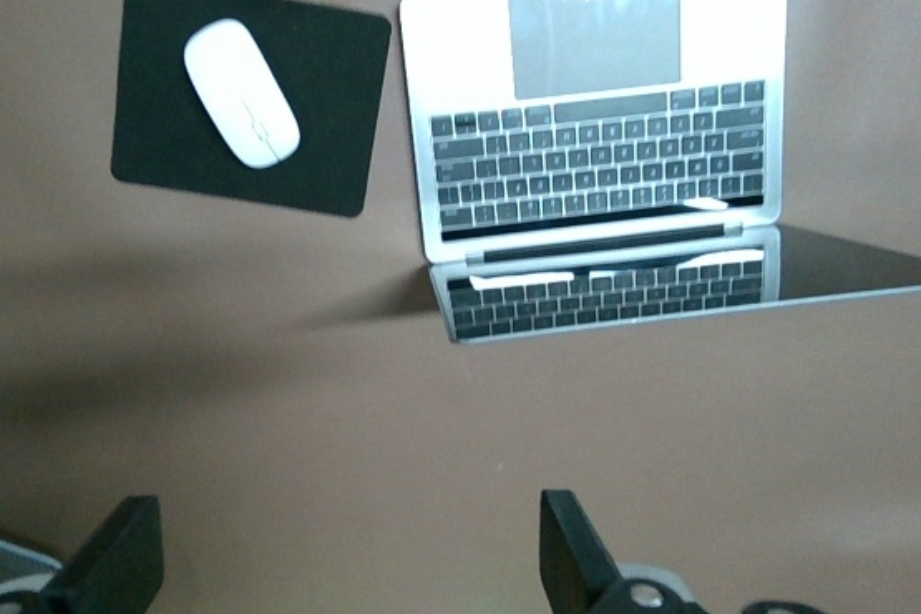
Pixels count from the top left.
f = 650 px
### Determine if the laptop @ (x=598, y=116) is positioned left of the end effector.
no

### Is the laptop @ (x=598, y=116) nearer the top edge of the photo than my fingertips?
Yes.

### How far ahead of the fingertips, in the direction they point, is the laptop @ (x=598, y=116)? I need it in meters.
0.366 m more.

